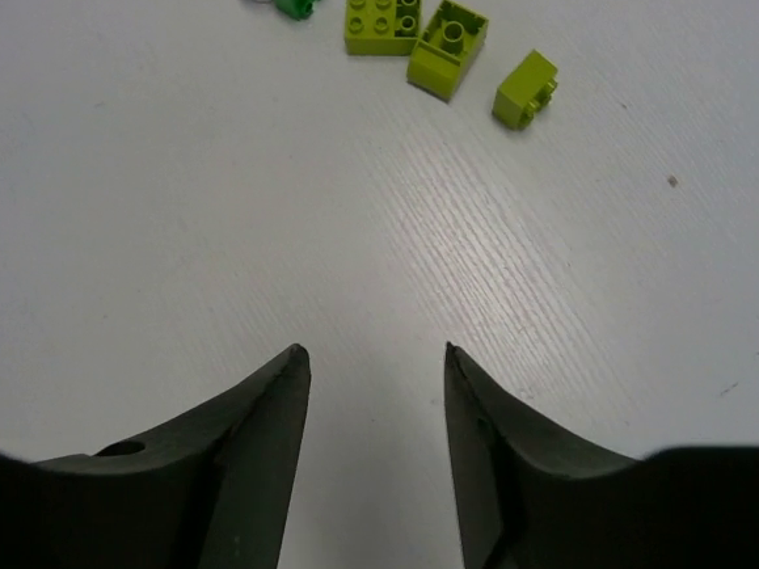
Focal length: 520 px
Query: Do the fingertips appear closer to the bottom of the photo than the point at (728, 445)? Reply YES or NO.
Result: NO
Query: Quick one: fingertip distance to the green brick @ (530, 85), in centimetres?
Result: 21.4
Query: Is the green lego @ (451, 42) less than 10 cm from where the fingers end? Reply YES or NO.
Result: NO
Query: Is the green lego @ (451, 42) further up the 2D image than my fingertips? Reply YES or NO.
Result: YES
